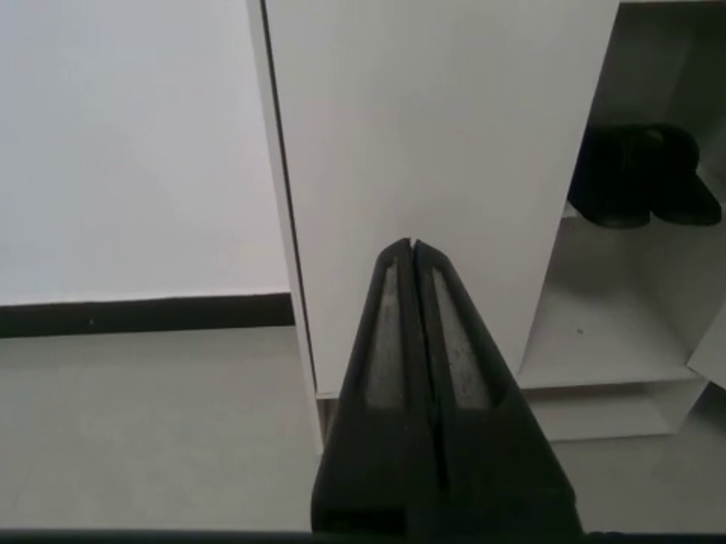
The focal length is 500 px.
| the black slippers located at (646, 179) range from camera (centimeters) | 47 |
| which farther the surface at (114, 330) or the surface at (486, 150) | surface at (114, 330) |
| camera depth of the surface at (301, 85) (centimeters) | 30 |
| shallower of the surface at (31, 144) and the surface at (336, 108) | surface at (336, 108) |
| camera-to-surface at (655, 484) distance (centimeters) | 57 |
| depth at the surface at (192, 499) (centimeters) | 56 |
